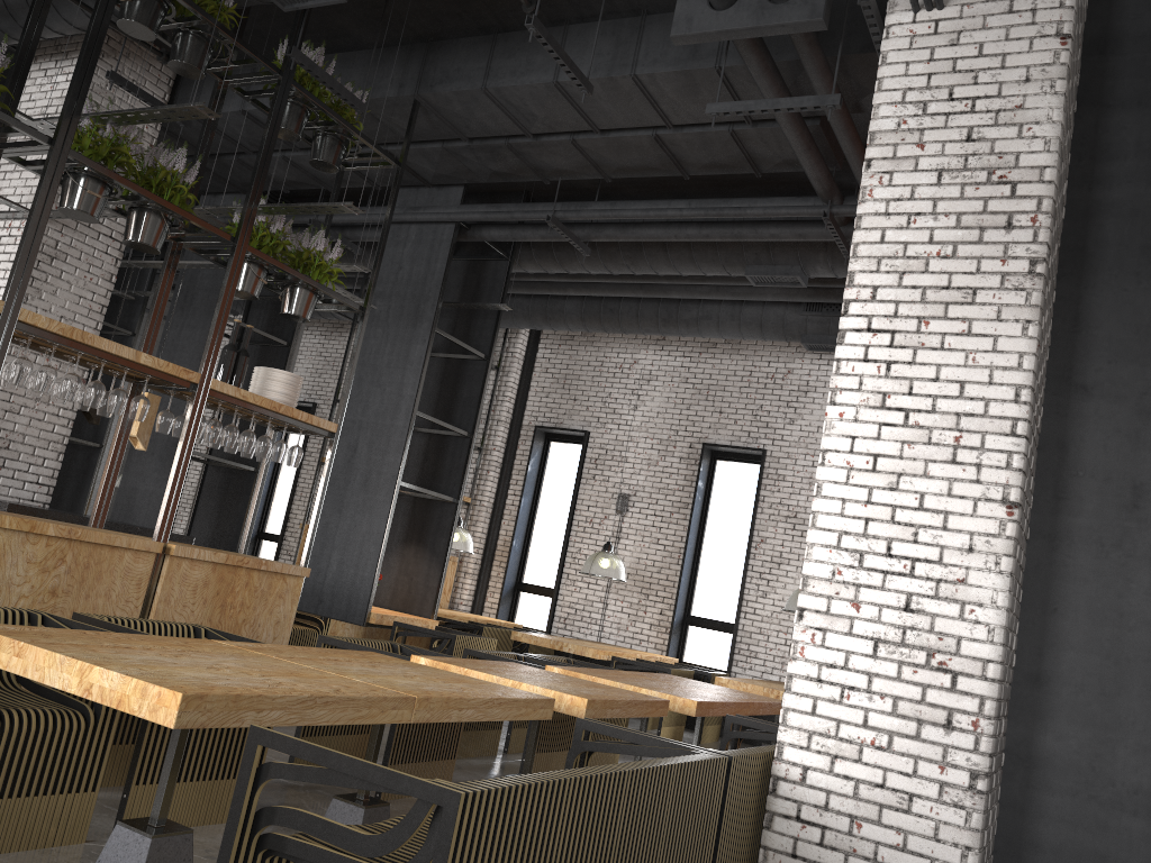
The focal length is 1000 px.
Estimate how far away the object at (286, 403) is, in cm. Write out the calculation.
Edge pixels: (265, 399), (296, 399)
Physical span ≈ 21.1 cm
Apparent span = 296 - 265 = 31 px
Depth = focal length × physical span / apparent span = 1000 × 21.1 / 31 = 680.6 cm
